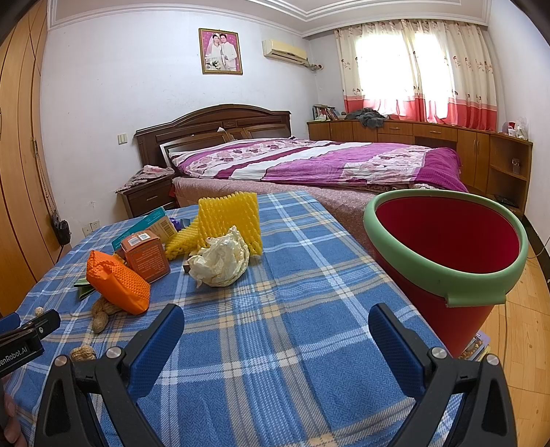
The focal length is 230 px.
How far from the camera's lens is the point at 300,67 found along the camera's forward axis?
300.0cm

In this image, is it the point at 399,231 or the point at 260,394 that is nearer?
the point at 260,394

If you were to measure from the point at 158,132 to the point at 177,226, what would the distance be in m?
1.923

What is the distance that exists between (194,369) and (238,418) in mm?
51

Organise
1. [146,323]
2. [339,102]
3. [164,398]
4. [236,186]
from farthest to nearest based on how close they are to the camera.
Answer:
[339,102] > [236,186] > [146,323] > [164,398]

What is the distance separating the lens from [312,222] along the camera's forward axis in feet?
1.104

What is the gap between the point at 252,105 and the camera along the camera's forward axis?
8.389 ft

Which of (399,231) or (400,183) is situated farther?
(400,183)

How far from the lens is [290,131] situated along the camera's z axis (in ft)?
10.352

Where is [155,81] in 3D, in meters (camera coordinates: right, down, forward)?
(-1.154, -1.424, 1.643)

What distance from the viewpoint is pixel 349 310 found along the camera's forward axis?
166mm

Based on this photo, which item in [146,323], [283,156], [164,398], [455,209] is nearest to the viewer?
[164,398]

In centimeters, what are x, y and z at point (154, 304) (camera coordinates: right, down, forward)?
(-12.3, 8.0, 19.5)

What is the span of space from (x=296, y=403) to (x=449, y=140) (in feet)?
10.119

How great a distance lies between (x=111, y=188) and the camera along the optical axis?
62.41 inches

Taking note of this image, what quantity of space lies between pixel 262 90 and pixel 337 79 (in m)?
1.401

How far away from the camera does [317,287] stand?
0.198 metres

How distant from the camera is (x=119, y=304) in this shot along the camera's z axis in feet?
0.559

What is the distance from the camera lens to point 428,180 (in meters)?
0.572

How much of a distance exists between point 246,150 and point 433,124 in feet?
7.580

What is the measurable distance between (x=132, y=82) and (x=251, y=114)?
1.464 metres

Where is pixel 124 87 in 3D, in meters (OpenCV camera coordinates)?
(-1.373, -1.293, 1.447)

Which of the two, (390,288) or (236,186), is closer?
(390,288)
